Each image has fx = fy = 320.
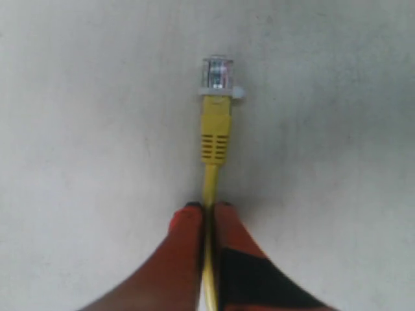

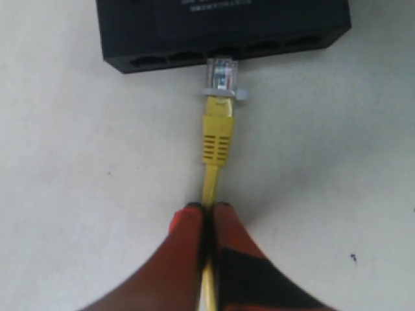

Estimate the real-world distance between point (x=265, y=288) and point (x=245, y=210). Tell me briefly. About 55 millimetres apart.
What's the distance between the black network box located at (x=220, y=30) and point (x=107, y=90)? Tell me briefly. 51 millimetres
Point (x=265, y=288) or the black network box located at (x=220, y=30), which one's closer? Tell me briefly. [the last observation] I'd say point (x=265, y=288).
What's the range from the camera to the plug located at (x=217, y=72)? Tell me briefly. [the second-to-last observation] 112 millimetres from the camera.
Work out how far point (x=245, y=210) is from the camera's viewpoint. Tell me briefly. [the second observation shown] I'd say 122 millimetres.
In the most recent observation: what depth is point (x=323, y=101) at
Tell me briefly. Point (x=323, y=101) sits about 121 millimetres away.
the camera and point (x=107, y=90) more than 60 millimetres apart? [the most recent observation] yep
